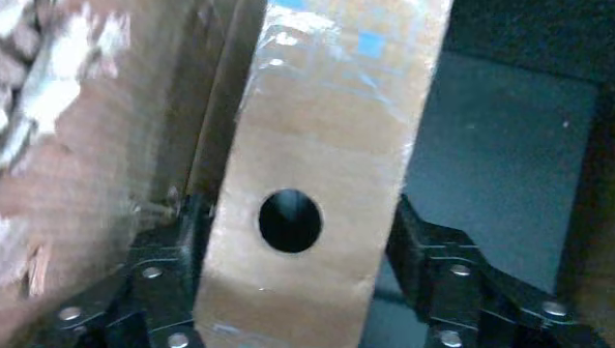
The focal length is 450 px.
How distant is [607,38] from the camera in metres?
0.262

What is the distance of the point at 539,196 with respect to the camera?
0.315 metres

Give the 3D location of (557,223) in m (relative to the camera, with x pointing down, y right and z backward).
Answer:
(0.034, 0.167, -0.315)

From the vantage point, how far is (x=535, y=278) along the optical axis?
12.36 inches

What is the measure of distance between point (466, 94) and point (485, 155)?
1.69 inches

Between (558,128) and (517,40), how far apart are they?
0.072 m

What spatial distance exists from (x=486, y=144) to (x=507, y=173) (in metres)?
0.024

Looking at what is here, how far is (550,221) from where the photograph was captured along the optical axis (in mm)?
315

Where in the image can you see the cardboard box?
(325, 102)

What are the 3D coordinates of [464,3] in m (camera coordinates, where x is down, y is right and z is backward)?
(-0.092, 0.084, -0.258)

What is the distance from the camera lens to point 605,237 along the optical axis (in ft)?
1.069

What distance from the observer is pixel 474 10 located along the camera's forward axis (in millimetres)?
263

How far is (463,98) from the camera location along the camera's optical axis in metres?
0.315

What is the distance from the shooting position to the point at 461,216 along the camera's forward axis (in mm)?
312

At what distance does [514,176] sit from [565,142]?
0.041 meters
